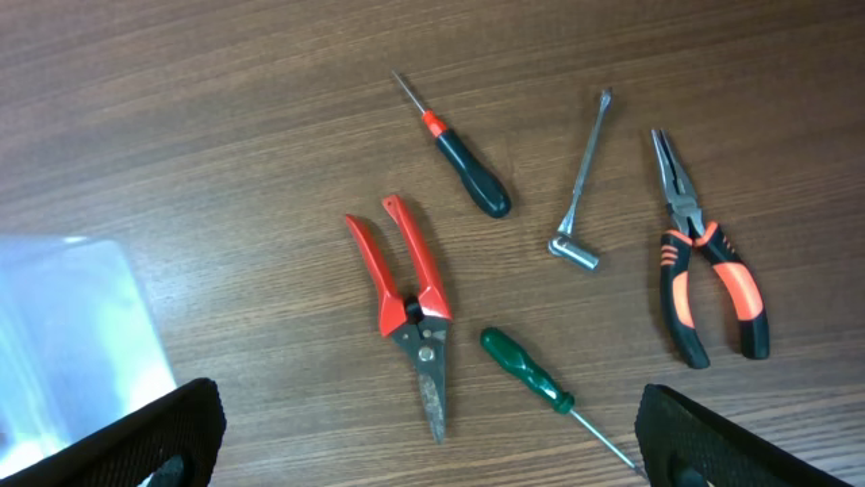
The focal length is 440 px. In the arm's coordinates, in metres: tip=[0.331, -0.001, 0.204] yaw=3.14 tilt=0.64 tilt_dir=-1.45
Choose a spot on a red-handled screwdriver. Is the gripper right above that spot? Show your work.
Red-handled screwdriver: pixel (484, 188)
Where the gripper would land: (458, 357)
Gap right in the image ≈ 0.020 m
Gap up in the image ≈ 0.116 m
Image right, in the arm's axes = (cos(yaw), sin(yaw)) = (cos(3.14), sin(3.14)) = (-1.000, 0.002)
Image up, in the arm's axes = (-sin(yaw), cos(yaw)) = (-0.002, -1.000)
Move = gap right · image right + gap up · image up = 0.020 · (-1.000, 0.002) + 0.116 · (-0.002, -1.000) = (-0.020, -0.116) m
Goal = tip + move = (0.331, -0.001) + (-0.020, -0.116) = (0.311, -0.117) m
Length of the move = √((-0.020)² + (-0.116)²) = 0.118 m
Lined up (within 0.02 m)? 0.118 ≥ 0.02, so no
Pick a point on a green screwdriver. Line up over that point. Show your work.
Green screwdriver: pixel (506, 351)
Where the gripper would land: (458, 357)
Gap right in the image ≈ 0.032 m
Gap up in the image ≈ 0.005 m
Image right, in the arm's axes = (cos(yaw), sin(yaw)) = (cos(3.14), sin(3.14)) = (-1.000, 0.002)
Image up, in the arm's axes = (-sin(yaw), cos(yaw)) = (-0.002, -1.000)
Move = gap right · image right + gap up · image up = 0.032 · (-1.000, 0.002) + 0.005 · (-0.002, -1.000) = (-0.032, -0.005) m
Goal = tip + move = (0.331, -0.001) + (-0.032, -0.005) = (0.299, -0.006) m
Length of the move = √((-0.032)² + (-0.005)²) = 0.032 m
Already lined up (within 0.02 m)? 0.032 ≥ 0.02, so no
